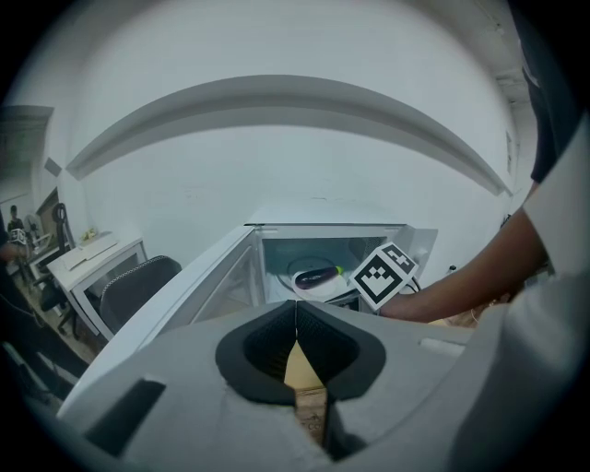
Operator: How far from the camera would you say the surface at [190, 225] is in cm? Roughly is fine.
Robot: 66
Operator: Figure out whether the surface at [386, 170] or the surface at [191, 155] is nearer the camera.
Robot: surface at [191, 155]
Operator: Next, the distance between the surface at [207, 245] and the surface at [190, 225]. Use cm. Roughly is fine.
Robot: 15
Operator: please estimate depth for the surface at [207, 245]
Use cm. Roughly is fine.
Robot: 71
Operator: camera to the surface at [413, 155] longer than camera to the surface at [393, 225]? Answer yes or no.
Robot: yes
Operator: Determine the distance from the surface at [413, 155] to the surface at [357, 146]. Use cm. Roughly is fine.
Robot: 41
